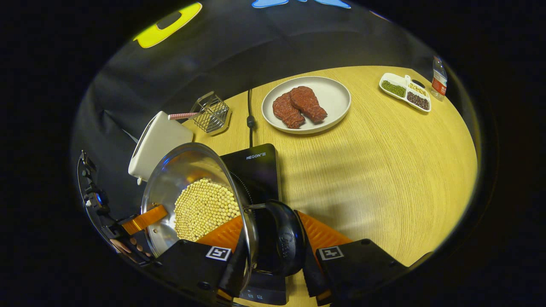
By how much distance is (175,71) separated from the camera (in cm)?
30.1

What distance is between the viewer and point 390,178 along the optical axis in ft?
0.516

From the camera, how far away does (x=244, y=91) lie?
44.5 centimetres

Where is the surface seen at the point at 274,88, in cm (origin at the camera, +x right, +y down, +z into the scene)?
(0.0, -20.4, 32.2)

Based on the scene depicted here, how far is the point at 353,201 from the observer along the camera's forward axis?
0.171 m

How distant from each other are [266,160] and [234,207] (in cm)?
9.1

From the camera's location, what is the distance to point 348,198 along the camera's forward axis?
0.583ft

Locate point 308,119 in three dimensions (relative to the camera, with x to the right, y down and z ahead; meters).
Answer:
(0.072, -0.089, 0.269)

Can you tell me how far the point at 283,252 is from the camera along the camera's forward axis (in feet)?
0.239

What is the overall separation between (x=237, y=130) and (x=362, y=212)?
13.36 inches

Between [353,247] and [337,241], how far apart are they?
19mm

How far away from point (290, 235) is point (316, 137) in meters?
0.212

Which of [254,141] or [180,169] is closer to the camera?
[180,169]

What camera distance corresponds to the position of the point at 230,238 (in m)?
0.084

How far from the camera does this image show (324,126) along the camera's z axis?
22.1 cm

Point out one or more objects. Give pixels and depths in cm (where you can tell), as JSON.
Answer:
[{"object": "cooktop", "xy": [256, 170], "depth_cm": 20.3}, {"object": "divided dish", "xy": [405, 91]}, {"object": "wooden table", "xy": [384, 170], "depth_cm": 16.8}, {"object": "bottle", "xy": [438, 77]}, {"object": "power cord", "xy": [251, 121]}, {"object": "pot", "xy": [179, 175], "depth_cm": 21.3}]

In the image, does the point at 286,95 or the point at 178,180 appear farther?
the point at 286,95

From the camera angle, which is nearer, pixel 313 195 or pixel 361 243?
pixel 361 243
